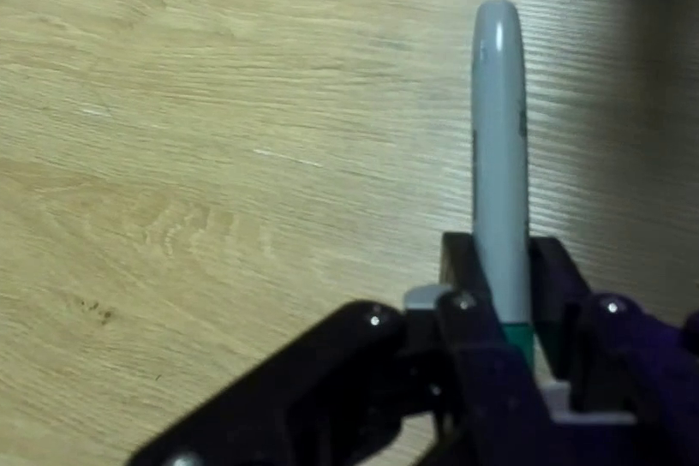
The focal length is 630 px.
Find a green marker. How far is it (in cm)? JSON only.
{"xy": [499, 123], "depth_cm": 16.7}
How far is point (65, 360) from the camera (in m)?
0.327
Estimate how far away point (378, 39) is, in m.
0.357
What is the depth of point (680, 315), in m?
0.274
